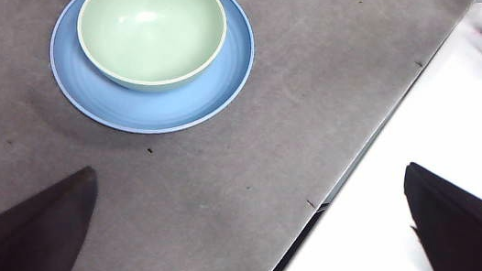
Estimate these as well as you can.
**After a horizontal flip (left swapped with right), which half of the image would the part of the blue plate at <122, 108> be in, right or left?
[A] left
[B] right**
B

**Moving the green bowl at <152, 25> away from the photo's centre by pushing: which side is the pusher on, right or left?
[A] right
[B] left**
A

